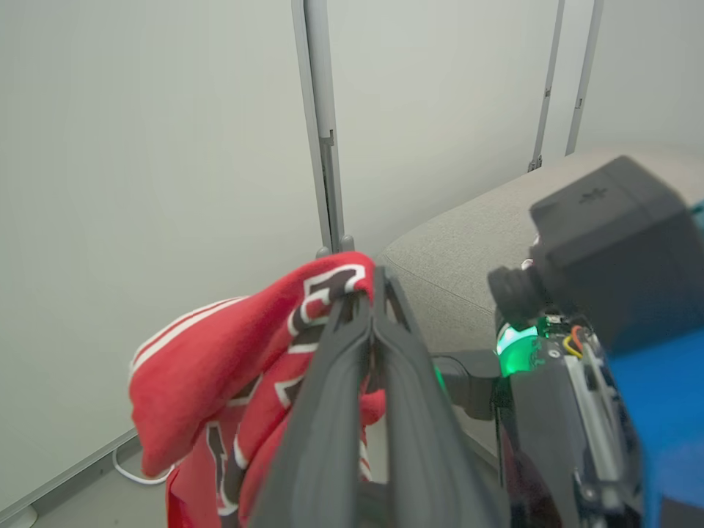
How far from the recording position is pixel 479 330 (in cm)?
46.8

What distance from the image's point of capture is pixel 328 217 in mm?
834

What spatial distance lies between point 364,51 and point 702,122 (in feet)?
3.405

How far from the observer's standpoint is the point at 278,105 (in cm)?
65.7

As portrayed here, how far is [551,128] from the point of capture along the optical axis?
4.231 ft

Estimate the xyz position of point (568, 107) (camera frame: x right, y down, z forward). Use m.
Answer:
(0.789, -0.571, 1.214)

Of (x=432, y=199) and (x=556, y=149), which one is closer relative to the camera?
(x=432, y=199)

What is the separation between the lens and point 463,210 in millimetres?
709

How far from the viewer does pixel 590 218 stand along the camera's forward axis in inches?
2.58

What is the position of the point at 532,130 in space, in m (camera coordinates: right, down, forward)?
(0.711, -0.528, 1.333)

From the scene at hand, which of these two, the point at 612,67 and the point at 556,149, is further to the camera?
the point at 556,149

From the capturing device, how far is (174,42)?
0.518 meters

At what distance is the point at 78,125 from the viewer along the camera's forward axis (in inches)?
18.83

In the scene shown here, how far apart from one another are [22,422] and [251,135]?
0.570 m

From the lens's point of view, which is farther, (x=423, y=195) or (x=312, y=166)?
(x=423, y=195)

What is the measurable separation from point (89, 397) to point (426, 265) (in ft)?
1.928

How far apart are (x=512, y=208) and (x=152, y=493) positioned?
82.9cm
